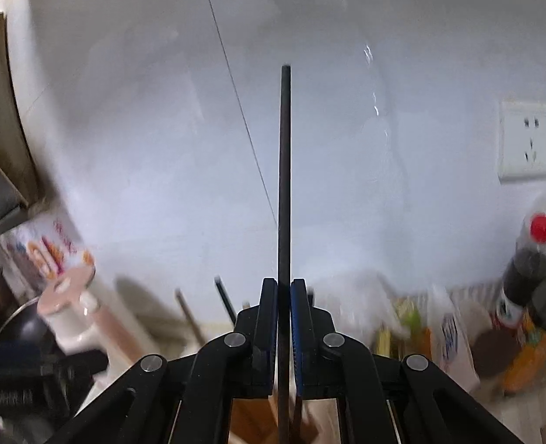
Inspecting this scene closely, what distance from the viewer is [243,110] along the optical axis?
0.25 metres

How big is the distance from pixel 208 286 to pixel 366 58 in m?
0.37

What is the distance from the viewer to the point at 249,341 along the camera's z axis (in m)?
0.08

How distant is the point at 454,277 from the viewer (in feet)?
0.97

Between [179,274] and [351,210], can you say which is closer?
[351,210]

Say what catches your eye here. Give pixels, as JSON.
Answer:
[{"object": "black chopstick", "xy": [285, 174]}]

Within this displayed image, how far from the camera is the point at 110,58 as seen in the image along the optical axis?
0.24m

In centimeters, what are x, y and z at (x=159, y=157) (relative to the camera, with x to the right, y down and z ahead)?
(-13.9, -7.8, 30.3)

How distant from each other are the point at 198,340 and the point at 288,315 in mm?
422

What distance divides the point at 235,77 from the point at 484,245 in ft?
1.15

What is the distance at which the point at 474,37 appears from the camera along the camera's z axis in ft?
0.51

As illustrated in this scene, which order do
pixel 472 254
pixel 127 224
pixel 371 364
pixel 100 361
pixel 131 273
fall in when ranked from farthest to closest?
pixel 131 273
pixel 127 224
pixel 472 254
pixel 100 361
pixel 371 364

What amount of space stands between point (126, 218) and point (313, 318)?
0.37 metres

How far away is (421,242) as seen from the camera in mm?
282

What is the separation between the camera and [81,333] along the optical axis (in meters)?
0.30

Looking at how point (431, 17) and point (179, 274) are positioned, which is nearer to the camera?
point (431, 17)

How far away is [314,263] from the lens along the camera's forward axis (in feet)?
1.09

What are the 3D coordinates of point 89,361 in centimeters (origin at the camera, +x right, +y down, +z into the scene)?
(-10.7, 8.0, 11.4)
